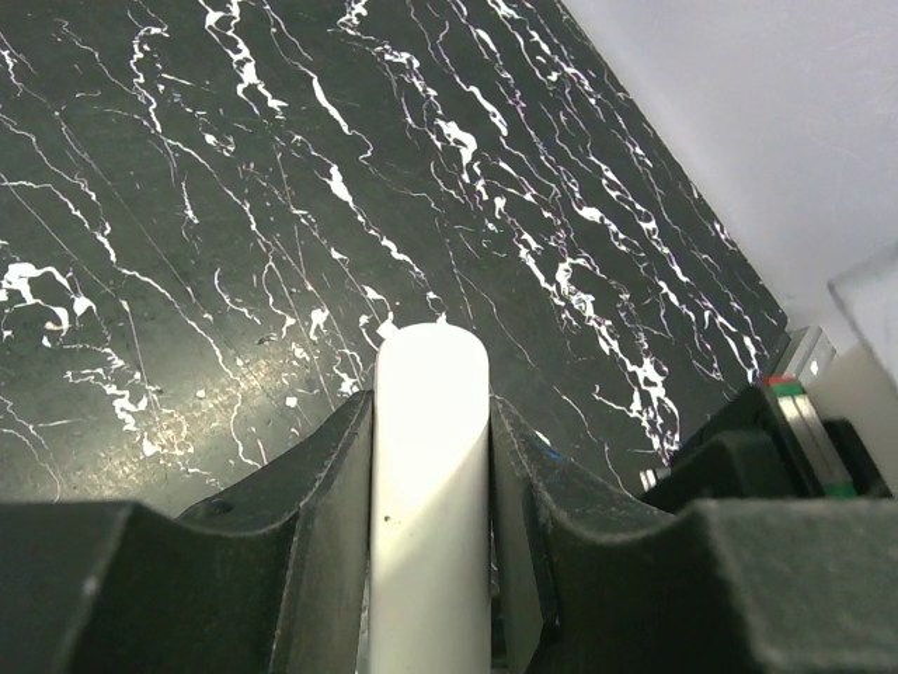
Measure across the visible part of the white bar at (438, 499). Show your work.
True size ≈ 2.6 cm
Opposite edges: (372, 499), (487, 499)
Apparent size = 487 - 372 = 115 px
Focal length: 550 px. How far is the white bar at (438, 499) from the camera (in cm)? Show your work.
Distance = focal length × true size / apparent size = 550 × 2.6 / 115 = 12.4 cm
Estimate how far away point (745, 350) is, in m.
0.554
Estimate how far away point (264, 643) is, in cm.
6.5
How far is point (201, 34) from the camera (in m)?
0.362
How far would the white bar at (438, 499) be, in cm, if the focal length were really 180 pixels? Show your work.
Distance = focal length × true size / apparent size = 180 × 2.6 / 115 = 4.1 cm
